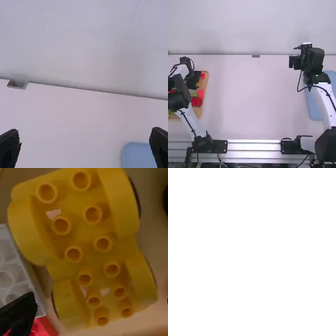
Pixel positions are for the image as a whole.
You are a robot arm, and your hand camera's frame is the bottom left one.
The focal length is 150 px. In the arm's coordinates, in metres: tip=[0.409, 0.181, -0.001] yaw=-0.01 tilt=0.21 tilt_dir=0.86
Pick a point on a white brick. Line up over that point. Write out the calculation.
White brick: at (4, 266)
Where the gripper would land: (103, 299)
Gap right in the picture: about -0.058 m
Gap up in the picture: about 0.022 m
Picture right, in the arm's axes = (cos(yaw), sin(yaw)) = (cos(-0.01), sin(-0.01)) = (1.000, -0.010)
Picture up, in the arm's axes = (-sin(yaw), cos(yaw)) = (0.010, 1.000)
Move = gap right * picture right + gap up * picture up = -0.058 * (1.000, -0.010) + 0.022 * (0.010, 1.000) = (-0.058, 0.023) m
Goal = tip + move = (0.409, 0.181) + (-0.058, 0.023) = (0.351, 0.204) m
Distance to move = sqrt((-0.058)^2 + 0.023^2) = 0.062 m
Lined up to begin with (within 0.02 m)? 0.062 >= 0.02, so no
